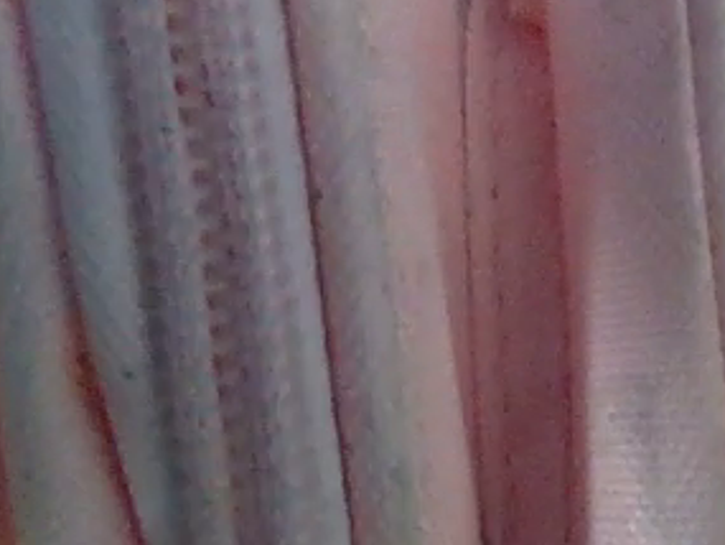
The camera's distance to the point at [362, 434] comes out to 73 millimetres.
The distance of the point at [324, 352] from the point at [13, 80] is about 29 millimetres.
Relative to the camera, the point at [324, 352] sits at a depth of 72 millimetres.
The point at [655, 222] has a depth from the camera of 85 millimetres.
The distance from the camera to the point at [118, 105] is 70 millimetres.
